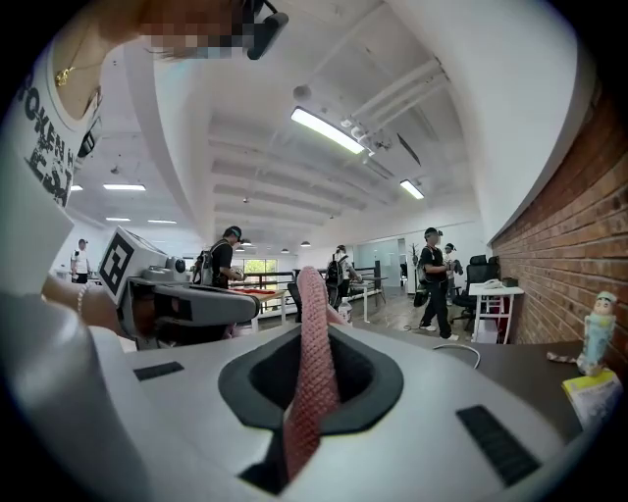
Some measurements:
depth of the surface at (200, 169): 7.6 feet
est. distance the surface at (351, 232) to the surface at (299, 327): 19.0 feet
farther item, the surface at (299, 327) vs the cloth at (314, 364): the surface at (299, 327)
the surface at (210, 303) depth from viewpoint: 0.3 feet
